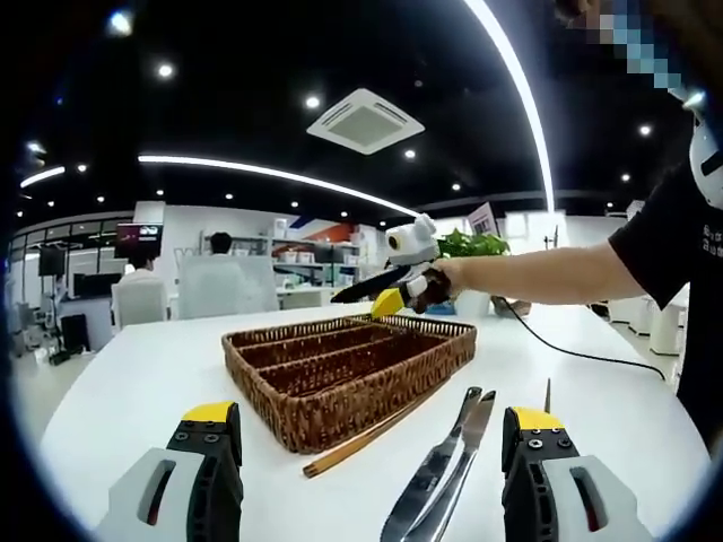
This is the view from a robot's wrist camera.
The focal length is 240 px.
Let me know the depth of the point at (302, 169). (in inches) About 124.2 in.
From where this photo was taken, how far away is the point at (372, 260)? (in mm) The depth is 5182 mm.
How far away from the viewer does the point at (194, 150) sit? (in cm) Looks like 203.4 cm.
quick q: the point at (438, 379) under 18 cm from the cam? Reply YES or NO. NO.
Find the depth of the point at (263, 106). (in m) 1.673 m.
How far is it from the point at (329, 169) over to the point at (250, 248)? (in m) I'd say 1.871 m.
